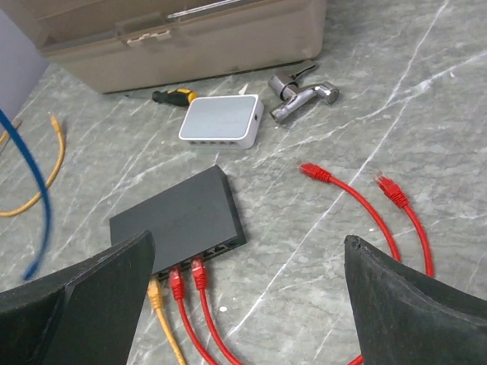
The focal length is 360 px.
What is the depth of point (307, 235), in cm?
37.7
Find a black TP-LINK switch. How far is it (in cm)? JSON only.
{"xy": [188, 215], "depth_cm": 41.2}
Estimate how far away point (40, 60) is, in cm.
75.6
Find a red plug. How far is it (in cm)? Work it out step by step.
Location: (198, 262)
Edges: (196, 257), (203, 290)
Size in pixels = √((203 - 196)² + (290 - 257)²) = 34 px
True size ≈ 3.5 cm
Distance from the camera = focal length · true size / size in pixels = 360 · 3.5 / 34 = 37.1 cm
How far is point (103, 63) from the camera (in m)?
0.53
